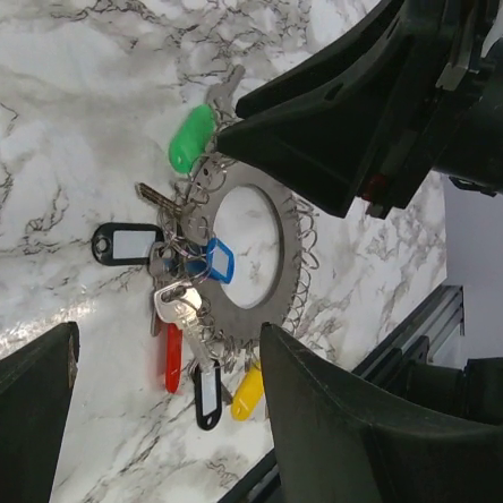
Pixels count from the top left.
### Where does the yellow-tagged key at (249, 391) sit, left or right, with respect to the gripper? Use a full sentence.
In this image, the yellow-tagged key at (249, 391) sits on the gripper's right.

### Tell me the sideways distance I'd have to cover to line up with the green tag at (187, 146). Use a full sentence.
To be in line with the green tag at (187, 146), the fingertips should slide 7 mm right.

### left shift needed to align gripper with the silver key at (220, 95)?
No

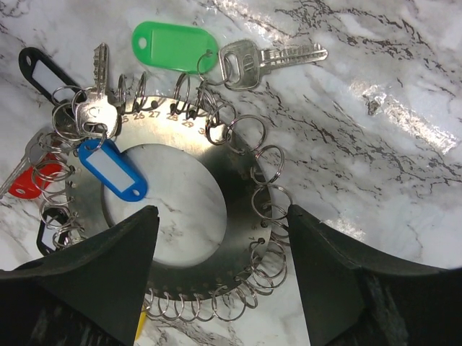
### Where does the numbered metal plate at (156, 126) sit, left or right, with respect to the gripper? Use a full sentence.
In this image, the numbered metal plate at (156, 126) sits on the gripper's left.

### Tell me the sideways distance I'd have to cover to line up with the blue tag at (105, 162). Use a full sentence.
To be in line with the blue tag at (105, 162), the fingertips should slide 73 mm left.

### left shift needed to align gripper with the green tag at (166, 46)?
Yes

